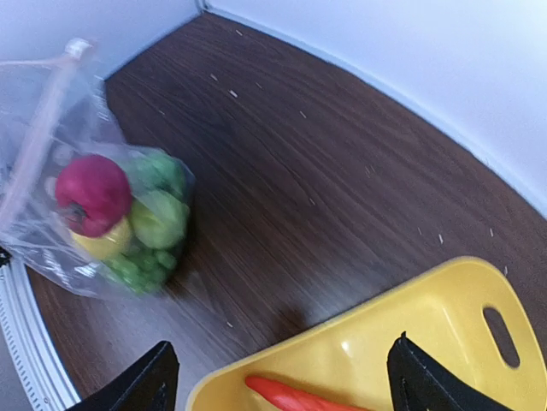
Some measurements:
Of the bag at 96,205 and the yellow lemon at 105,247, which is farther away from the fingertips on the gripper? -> the yellow lemon
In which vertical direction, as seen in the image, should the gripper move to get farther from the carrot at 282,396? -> up
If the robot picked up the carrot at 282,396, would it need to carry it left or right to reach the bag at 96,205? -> left
